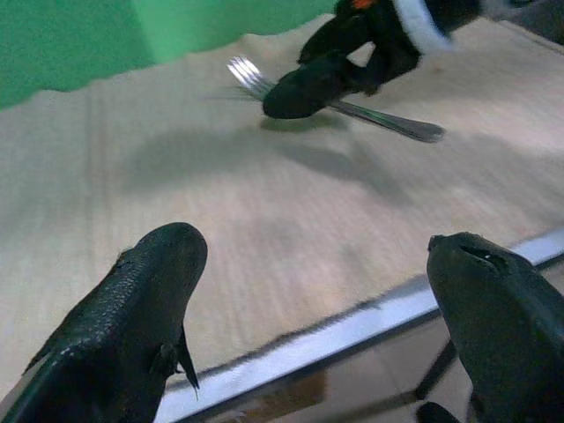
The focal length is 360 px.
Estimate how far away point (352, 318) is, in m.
0.189
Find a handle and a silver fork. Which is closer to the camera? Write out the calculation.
Handle: pixel (421, 131), depth ≈ 26.5 cm
Silver fork: pixel (251, 78), depth ≈ 31.8 cm
Depths: 26.5 < 31.8
Answer: handle
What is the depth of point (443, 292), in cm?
9.2
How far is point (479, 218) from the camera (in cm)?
21.7
